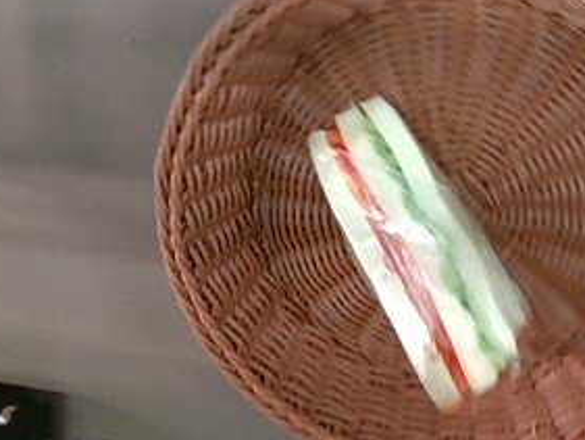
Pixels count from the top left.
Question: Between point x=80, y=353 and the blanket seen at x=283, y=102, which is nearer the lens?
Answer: I can't find the blanket in this picture.

Question: Is there a sandwich in view?
Answer: yep

Question: Where along the depth axis is point x=227, y=259, counting from the camera? No need to be exact.
Answer: The z-distance from the camera to point x=227, y=259 is 45 cm.

